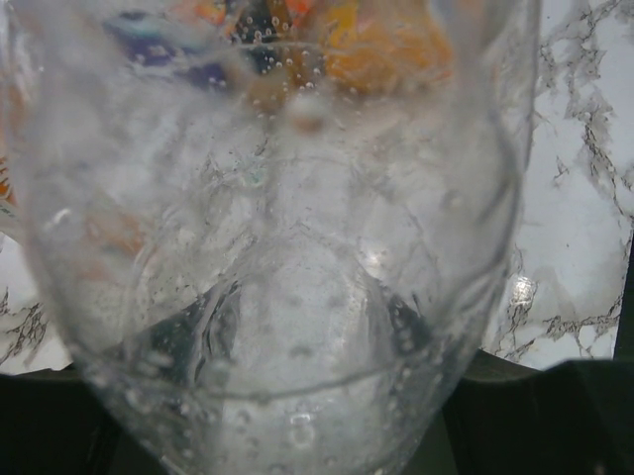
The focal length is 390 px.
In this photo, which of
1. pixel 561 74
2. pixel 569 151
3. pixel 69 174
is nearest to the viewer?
pixel 69 174

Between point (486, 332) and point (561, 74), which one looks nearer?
point (486, 332)

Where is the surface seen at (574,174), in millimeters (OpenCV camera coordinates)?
(215, -57, 325)

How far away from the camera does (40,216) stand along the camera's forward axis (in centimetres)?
27.3

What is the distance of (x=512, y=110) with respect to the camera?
13.50 inches

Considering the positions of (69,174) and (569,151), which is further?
(569,151)

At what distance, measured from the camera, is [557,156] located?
0.335m

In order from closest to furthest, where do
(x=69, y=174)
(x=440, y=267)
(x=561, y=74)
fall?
(x=440, y=267), (x=69, y=174), (x=561, y=74)

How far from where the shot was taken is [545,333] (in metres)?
0.260

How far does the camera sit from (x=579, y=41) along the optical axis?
1.350 feet

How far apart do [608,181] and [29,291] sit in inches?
18.90

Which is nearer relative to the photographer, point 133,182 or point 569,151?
point 133,182

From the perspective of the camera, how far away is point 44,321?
292 millimetres

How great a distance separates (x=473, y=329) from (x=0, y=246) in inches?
15.21

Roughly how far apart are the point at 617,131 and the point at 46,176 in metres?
0.472

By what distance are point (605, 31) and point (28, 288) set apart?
2.014ft

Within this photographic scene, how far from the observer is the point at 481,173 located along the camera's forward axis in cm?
30.1

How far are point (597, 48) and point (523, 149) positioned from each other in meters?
0.181

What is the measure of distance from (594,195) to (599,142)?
6.3 cm

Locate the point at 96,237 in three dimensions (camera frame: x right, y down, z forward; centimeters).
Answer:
(-15.5, -0.4, 26.7)

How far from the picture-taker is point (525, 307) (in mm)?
271

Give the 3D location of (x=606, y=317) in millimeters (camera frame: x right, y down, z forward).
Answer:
(197, 51, 263)

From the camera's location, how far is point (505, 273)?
283mm
